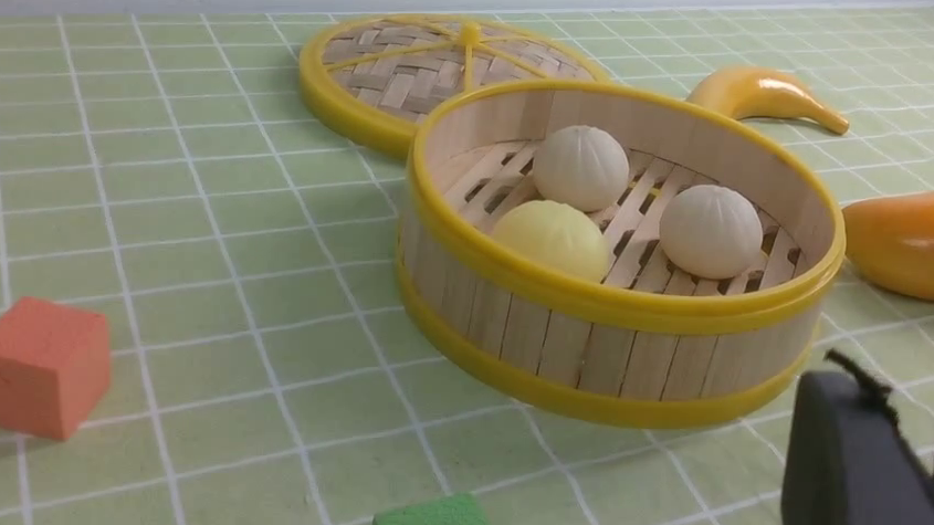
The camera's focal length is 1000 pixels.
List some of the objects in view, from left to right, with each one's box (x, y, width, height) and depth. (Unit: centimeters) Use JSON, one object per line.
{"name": "round bamboo steamer basket", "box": [298, 14, 312, 145], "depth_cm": 64.5}
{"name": "round bamboo steamer basket", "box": [396, 80, 448, 348], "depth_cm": 41.2}
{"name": "yellow banana", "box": [688, 65, 161, 70], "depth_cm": 71.8}

